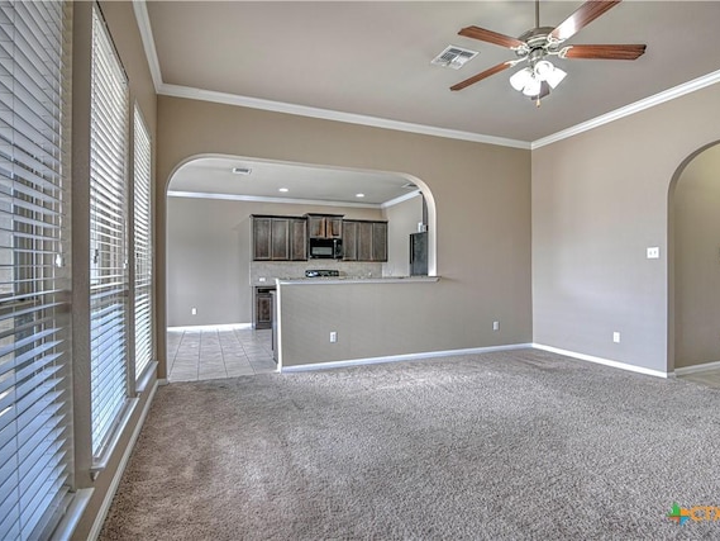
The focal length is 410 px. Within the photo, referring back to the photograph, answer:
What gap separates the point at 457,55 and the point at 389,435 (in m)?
2.92

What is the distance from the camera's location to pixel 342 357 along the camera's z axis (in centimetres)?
471

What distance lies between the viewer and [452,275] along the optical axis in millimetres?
5180

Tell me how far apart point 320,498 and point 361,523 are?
28cm

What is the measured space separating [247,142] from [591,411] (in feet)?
13.0

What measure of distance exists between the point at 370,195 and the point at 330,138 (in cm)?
408

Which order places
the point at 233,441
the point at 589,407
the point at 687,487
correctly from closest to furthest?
the point at 687,487
the point at 233,441
the point at 589,407

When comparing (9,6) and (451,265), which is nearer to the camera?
(9,6)

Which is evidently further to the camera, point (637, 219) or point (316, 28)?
point (637, 219)

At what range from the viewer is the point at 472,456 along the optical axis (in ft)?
7.77

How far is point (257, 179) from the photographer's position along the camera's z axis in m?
7.01

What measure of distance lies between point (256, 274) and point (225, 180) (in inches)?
83.8

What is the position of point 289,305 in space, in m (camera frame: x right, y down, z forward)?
(-0.78, 0.39, 4.52)

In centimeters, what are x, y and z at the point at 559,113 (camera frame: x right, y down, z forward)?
(222, -174, 446)

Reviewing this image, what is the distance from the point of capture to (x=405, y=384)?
3.89 m

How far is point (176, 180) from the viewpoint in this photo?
281 inches

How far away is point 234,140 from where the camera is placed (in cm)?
419

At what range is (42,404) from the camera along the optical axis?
4.27ft

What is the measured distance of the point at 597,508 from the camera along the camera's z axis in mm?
1846

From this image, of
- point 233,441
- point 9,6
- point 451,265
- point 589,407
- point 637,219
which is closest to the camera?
point 9,6

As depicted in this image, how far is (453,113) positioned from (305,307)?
2.72m

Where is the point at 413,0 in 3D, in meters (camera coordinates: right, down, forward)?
(0.34, -1.73, 2.61)

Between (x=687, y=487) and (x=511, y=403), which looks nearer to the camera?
(x=687, y=487)
